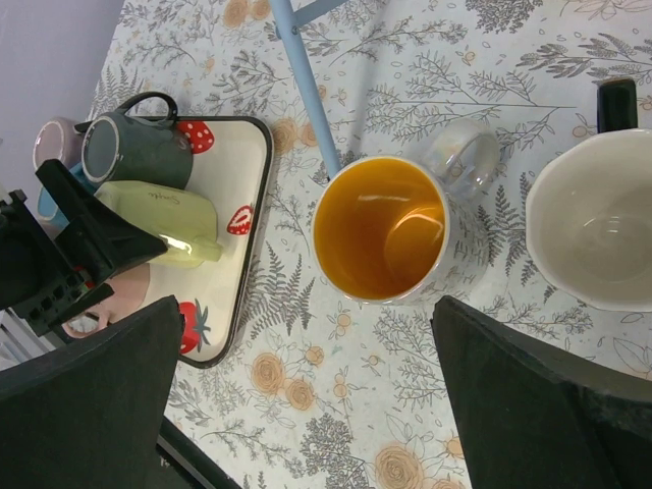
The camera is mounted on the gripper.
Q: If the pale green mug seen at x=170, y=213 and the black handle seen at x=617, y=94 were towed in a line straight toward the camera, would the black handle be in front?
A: yes
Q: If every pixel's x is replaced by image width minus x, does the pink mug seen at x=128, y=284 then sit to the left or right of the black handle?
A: right
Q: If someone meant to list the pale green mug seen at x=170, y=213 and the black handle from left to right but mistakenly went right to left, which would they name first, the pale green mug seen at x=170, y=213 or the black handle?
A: the black handle
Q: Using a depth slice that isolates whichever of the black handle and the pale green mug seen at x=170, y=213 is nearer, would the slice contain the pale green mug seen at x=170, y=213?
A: no
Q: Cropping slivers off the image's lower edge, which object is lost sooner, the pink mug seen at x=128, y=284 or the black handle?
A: the pink mug
